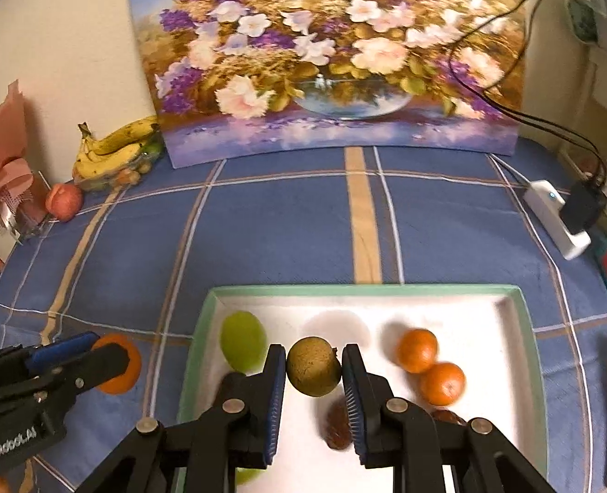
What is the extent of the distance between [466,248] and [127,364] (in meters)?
0.31

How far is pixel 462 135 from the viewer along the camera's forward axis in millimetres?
366

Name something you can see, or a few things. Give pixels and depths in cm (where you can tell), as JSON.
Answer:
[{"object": "white power strip", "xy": [556, 217]}, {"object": "flower painting", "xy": [335, 56], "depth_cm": 32.0}, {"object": "green fruit", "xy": [243, 339], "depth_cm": 20.6}, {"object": "brown-green kiwi-like fruit", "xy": [313, 365], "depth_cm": 11.2}, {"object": "red apple", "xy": [64, 201]}, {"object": "tray", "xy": [358, 292], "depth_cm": 23.2}]

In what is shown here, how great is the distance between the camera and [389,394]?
0.272 feet

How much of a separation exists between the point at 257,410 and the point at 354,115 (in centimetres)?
39.3

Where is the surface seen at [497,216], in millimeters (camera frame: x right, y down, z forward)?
(239, -44, 290)

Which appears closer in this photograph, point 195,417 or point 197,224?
point 195,417

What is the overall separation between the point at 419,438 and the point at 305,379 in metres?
0.06

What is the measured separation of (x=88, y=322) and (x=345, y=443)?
0.33 m

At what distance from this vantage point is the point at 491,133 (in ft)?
1.15

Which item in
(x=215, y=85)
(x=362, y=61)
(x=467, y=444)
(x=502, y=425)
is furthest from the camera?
(x=215, y=85)

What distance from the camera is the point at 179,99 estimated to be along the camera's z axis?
1.203ft

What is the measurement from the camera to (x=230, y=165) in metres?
0.42

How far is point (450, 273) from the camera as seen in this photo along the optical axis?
0.25 m

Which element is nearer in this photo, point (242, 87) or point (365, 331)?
point (365, 331)

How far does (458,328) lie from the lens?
217mm

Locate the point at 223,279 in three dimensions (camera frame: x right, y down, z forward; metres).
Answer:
(-0.084, 0.033, 0.284)

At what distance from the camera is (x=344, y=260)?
276 millimetres
